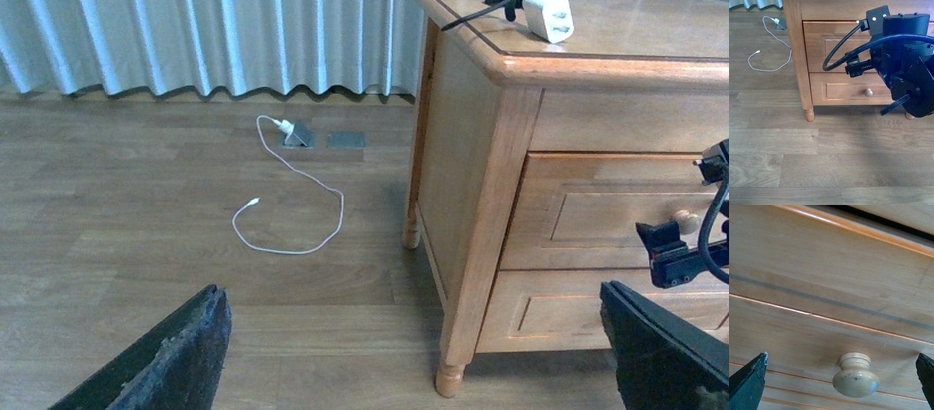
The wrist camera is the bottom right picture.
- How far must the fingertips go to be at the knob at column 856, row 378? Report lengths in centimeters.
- 1.5 centimetres.
